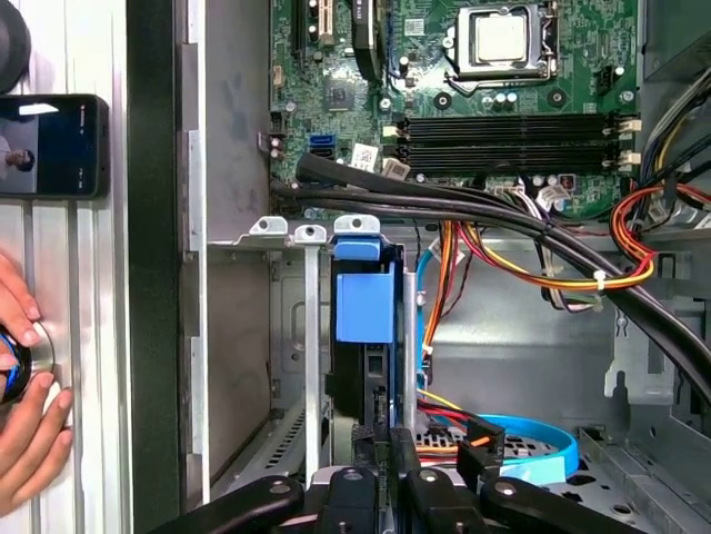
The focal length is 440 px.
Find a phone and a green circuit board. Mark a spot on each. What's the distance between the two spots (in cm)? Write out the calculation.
Phone: pixel (52, 134), depth ≈ 33.8 cm
Green circuit board: pixel (596, 28), depth ≈ 28.8 cm
Difference across the image ≈ 39.9 cm
Depth difference = 33.8 − 28.8 = 5.0 cm
Total distance = √(difference across the image² + depth difference²) = √(39.9² + 5.0²) = 40.2 cm
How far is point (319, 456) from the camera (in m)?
0.18
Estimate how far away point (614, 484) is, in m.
0.24
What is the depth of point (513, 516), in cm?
9.5
